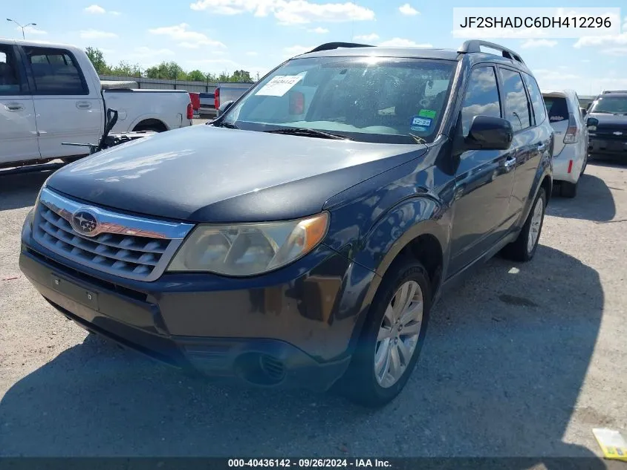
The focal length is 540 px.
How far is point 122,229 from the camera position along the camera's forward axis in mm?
2224

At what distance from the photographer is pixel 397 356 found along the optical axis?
2858 millimetres

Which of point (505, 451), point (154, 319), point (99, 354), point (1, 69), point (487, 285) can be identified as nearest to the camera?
point (154, 319)

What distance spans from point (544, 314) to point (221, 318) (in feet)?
9.83

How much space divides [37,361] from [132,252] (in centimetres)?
140

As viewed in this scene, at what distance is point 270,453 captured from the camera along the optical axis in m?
2.47

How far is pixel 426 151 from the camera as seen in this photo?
2.91 meters

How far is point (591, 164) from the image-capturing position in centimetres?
1335

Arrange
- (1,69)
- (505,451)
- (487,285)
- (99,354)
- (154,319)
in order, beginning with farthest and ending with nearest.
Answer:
(1,69), (487,285), (99,354), (505,451), (154,319)

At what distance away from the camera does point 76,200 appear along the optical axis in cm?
247

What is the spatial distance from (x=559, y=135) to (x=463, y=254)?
585cm

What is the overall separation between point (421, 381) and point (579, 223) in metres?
5.12

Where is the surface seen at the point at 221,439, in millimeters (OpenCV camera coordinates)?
(-432, 965, 2547)

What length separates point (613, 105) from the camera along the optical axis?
1360cm

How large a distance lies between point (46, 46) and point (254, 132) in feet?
17.8

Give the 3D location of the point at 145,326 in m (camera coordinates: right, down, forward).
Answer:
(-0.68, 0.37, 2.19)

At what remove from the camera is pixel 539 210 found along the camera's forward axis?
536 cm

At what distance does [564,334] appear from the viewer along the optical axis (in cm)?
385

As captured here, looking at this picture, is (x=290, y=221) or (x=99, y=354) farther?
(x=99, y=354)

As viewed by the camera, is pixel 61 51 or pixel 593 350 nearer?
pixel 593 350

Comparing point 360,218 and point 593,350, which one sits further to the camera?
point 593,350

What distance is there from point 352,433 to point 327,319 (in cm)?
78

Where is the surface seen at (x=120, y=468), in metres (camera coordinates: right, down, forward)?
(-0.83, 1.01, 2.34)
